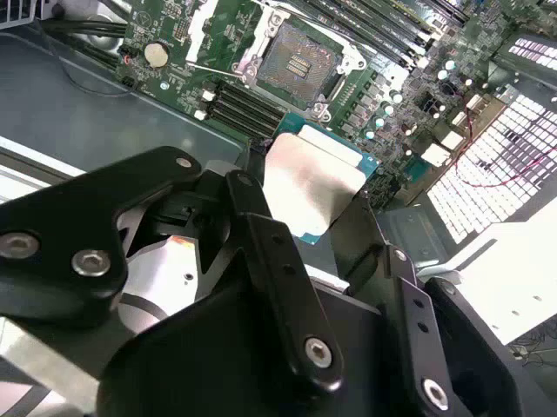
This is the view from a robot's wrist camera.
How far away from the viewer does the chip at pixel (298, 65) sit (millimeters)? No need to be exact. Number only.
270
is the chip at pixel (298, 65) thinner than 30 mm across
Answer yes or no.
no
